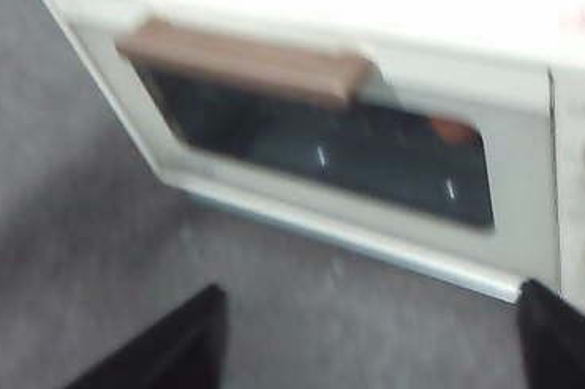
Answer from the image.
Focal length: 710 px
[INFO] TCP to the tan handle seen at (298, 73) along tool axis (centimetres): 19.6
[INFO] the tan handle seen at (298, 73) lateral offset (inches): left 1.2
